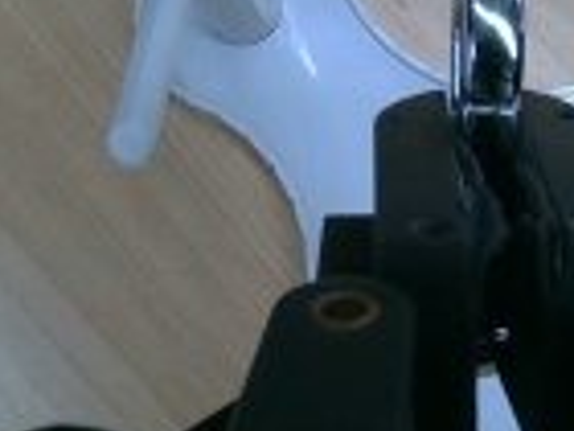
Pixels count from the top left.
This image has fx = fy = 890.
Tell me the distance from the viewpoint to the point at (59,80). In cm, please. Just the number.
Answer: 26.1
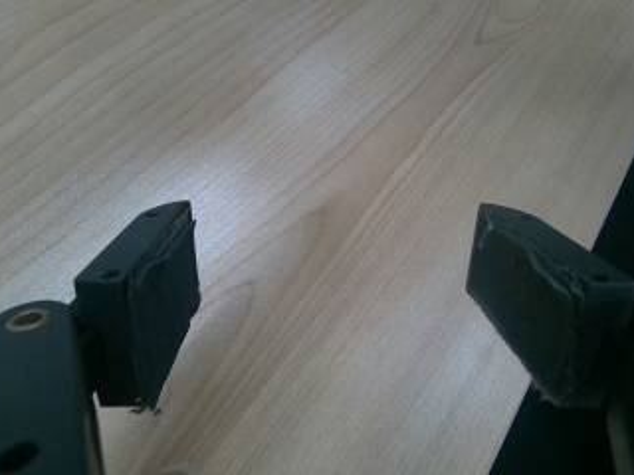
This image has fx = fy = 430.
Tell me the distance from the viewpoint to the point at (310,406). In cm, please. Just the number.
Answer: 13.7
